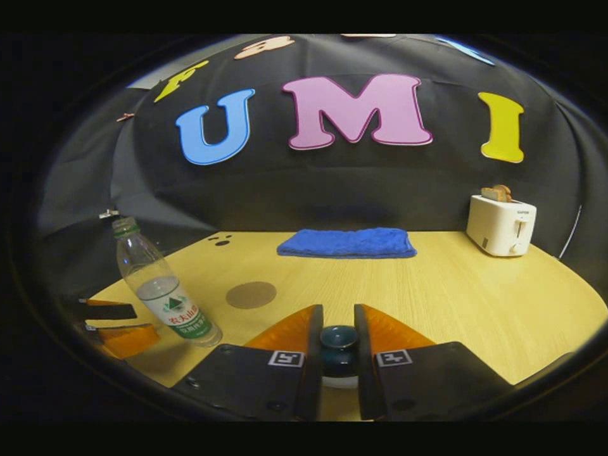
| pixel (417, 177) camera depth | 503 millimeters |
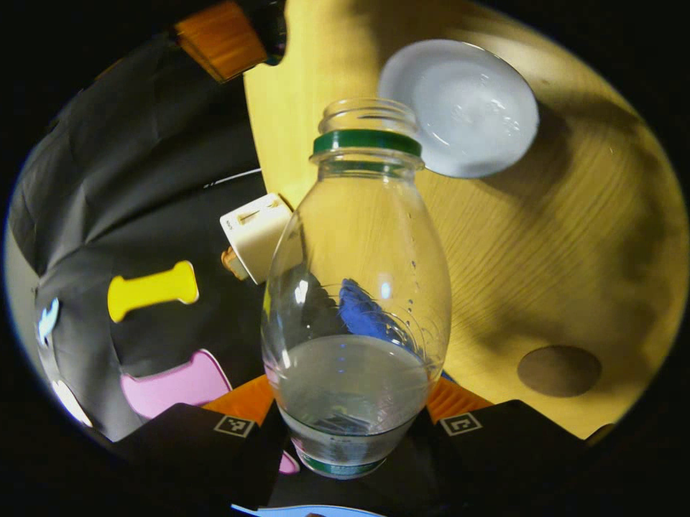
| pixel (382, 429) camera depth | 67 millimeters |
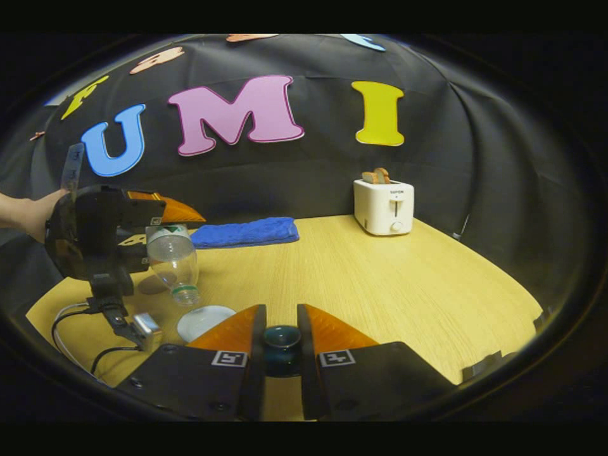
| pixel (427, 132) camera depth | 579 millimeters |
